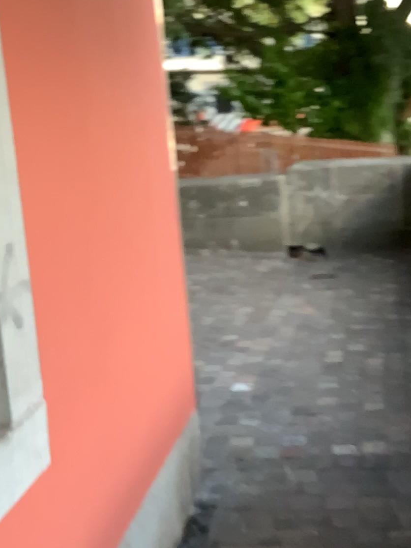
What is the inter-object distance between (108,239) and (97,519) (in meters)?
0.68

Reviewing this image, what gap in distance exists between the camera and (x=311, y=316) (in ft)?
16.2

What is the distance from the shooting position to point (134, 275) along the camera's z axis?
7.08ft

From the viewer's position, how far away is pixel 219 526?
262 cm

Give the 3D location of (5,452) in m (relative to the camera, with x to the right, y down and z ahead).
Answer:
(-0.36, 0.32, 1.50)

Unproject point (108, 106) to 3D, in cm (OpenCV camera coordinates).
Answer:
(-26, -44, 210)

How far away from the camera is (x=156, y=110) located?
7.05 ft

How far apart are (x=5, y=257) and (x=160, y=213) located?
0.77 metres

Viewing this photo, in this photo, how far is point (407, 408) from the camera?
3.37 meters

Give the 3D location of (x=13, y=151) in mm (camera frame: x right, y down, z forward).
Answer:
(-374, -240, 1560)

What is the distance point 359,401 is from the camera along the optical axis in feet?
11.5

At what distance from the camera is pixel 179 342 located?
2.72 meters

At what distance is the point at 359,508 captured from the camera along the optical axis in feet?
8.68

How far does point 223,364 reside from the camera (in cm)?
416
